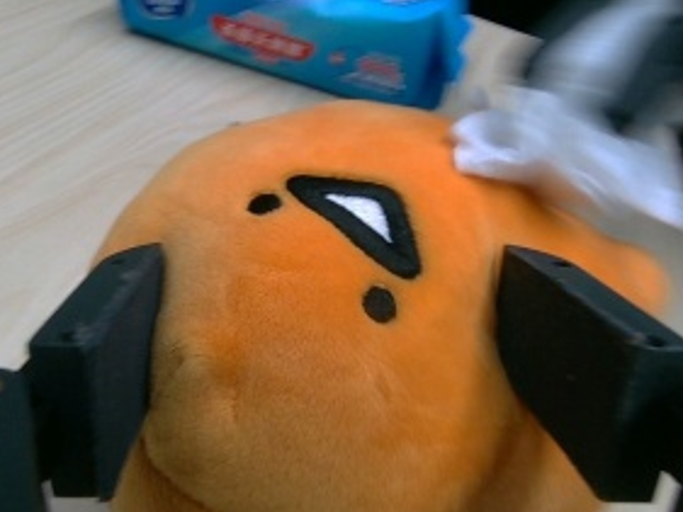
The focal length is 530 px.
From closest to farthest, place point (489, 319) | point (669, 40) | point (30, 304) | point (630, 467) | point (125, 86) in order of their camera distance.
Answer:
point (630, 467)
point (489, 319)
point (669, 40)
point (30, 304)
point (125, 86)

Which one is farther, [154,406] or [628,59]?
[628,59]

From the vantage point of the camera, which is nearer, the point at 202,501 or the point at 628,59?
the point at 202,501

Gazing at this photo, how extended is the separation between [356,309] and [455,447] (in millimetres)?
27

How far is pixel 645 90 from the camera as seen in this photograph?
11.4cm

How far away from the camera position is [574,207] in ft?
0.334

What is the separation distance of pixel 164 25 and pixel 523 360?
28.7cm

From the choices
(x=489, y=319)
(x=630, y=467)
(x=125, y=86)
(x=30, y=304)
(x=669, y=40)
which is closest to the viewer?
(x=630, y=467)

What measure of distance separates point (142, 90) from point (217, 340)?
0.755 feet

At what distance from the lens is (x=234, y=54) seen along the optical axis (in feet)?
0.976

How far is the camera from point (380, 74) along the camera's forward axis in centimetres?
29.0

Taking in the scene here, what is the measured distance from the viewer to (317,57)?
0.287 m

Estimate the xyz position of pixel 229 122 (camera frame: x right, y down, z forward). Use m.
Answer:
(-0.058, -0.069, 0.267)

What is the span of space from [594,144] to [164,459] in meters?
0.099

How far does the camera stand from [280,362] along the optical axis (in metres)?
0.082

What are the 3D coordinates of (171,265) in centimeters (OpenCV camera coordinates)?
(-3.0, 0.2, 8.9)

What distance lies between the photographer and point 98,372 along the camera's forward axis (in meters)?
0.063

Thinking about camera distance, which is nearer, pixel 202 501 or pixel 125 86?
pixel 202 501

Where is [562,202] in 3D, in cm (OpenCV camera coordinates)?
(4.0, -1.0, 10.2)

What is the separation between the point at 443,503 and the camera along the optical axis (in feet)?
0.282

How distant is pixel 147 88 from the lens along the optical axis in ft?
0.896

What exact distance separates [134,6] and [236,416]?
290mm

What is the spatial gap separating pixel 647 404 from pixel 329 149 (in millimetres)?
62
